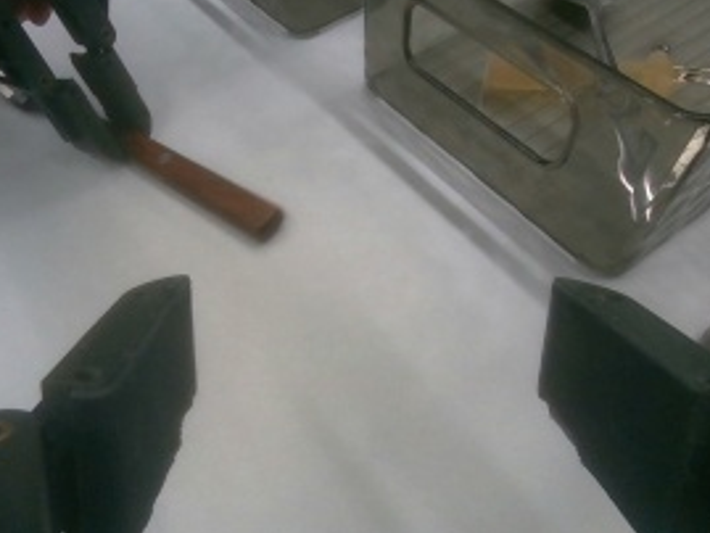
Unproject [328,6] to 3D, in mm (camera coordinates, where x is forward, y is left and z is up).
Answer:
(304, 14, 137)

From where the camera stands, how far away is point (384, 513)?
0.562 feet

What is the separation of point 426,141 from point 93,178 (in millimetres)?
151

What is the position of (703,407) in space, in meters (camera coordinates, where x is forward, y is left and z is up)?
(0.070, -0.041, -0.017)

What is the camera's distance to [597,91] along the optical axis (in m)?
0.173

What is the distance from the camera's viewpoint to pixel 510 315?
21.0cm

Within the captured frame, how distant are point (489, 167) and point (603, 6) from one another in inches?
5.92

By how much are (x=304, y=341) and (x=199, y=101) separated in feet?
0.477

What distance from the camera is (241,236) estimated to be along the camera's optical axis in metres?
0.232

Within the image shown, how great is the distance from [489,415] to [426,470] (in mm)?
28

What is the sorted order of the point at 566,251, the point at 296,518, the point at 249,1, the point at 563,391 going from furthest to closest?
1. the point at 249,1
2. the point at 566,251
3. the point at 296,518
4. the point at 563,391

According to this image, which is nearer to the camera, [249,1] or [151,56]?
[151,56]

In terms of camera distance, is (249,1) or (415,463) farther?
(249,1)

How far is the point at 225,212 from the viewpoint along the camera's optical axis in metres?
0.232

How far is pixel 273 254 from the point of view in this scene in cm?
22.7

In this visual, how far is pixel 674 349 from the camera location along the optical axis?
0.256 ft

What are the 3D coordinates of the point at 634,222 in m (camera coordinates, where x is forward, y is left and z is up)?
(0.194, -0.091, 0.014)

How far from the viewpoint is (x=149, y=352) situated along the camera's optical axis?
7.4cm

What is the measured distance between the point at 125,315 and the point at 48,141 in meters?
0.225

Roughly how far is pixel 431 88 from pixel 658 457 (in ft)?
0.620

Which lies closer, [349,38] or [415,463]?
[415,463]

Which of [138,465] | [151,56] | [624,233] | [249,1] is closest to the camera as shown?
[138,465]

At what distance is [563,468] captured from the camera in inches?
7.05
